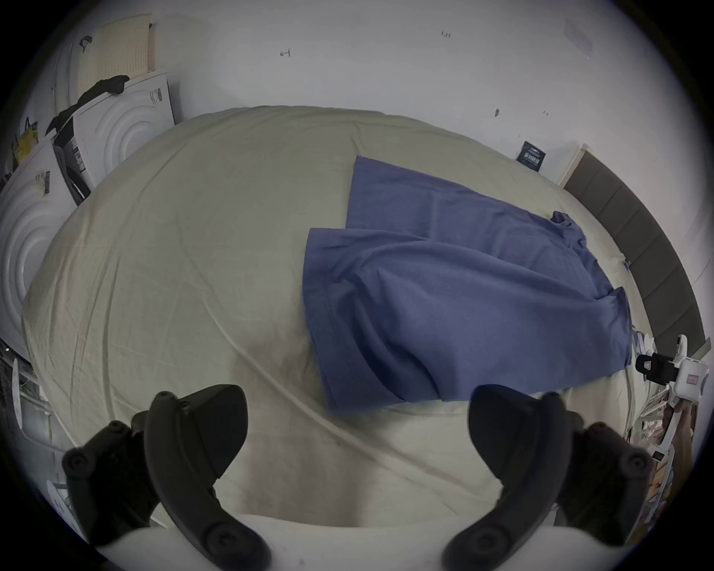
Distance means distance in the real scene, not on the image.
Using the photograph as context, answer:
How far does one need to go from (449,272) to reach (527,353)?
0.393ft

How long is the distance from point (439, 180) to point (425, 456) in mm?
384

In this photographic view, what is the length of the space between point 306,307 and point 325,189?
0.174 m

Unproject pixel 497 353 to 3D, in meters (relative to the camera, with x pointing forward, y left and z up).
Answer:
(0.160, -0.128, -0.062)

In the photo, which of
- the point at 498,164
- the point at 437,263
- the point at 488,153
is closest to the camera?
the point at 437,263

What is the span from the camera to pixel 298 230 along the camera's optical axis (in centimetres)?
21.3

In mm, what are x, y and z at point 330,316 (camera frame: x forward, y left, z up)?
(160, 21, -23)

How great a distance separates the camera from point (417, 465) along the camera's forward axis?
4.33 inches

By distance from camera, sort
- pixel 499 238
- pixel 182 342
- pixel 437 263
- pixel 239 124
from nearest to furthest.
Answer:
pixel 182 342
pixel 437 263
pixel 499 238
pixel 239 124

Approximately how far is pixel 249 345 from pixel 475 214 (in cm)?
33.8

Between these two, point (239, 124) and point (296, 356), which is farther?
point (239, 124)

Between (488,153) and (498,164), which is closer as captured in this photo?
(498,164)

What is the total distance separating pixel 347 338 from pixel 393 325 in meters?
0.039

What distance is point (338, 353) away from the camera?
14.5 cm

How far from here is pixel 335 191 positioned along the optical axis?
259 mm

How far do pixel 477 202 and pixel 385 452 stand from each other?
0.371 m

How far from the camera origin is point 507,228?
280mm

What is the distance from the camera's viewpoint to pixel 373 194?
0.873 feet

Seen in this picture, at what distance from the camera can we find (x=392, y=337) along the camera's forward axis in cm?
15.7

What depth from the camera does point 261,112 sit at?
0.544 meters

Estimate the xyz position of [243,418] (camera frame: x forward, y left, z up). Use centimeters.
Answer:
(7.6, 5.3, -6.1)

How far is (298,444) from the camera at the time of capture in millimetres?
111

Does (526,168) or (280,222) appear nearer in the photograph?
(280,222)
